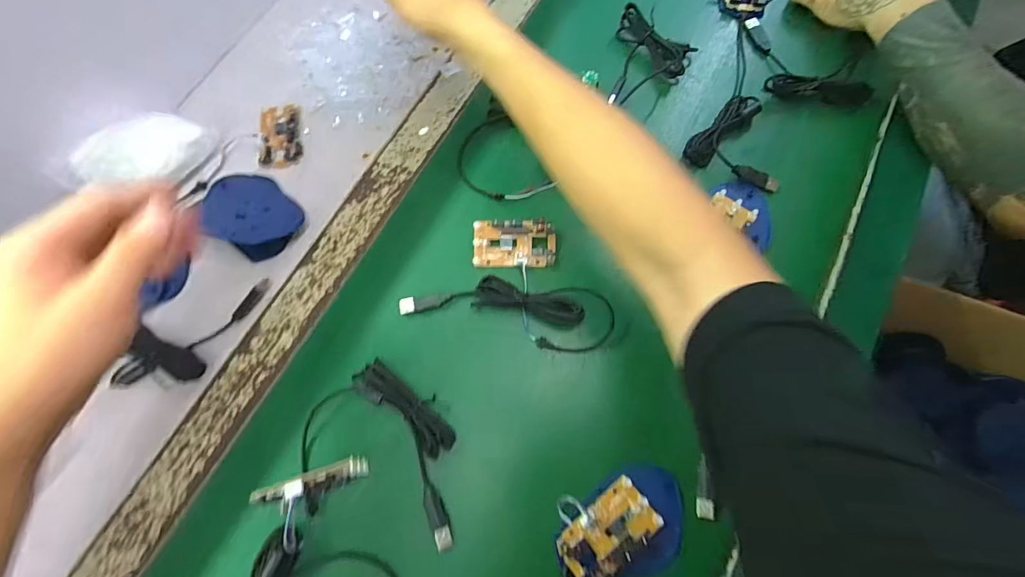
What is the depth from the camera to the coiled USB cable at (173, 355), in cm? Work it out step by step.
Edge pixels: (110, 383), (268, 280)
True size across the view ≈ 17.2 cm
Apparent size = √((268 - 110)² + (383 - 280)²) = 189 px
Focal length ≈ 440 px
Distance from the camera = focal length · true size / apparent size = 440 · 17.2 / 189 = 40.0 cm
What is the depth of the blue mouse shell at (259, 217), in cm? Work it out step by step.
Edge pixels: (207, 189), (292, 239)
True size across the view ≈ 9.7 cm
Apparent size = √((292 - 207)² + (239 - 189)²) = 99 px
Distance from the camera = focal length · true size / apparent size = 440 · 9.7 / 99 = 43.1 cm
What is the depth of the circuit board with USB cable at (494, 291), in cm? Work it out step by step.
Edge pixels: (400, 299), (602, 346)
True size across the view ≈ 19.1 cm
Apparent size = √((602 - 400)² + (346 - 299)²) = 207 px
Distance from the camera = focal length · true size / apparent size = 440 · 19.1 / 207 = 40.6 cm
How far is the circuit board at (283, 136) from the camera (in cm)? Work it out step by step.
Edge pixels: (280, 106), (280, 168)
True size across the view ≈ 6.6 cm
Apparent size = 168 - 106 = 62 px
Distance from the camera = focal length · true size / apparent size = 440 · 6.6 / 62 = 46.8 cm
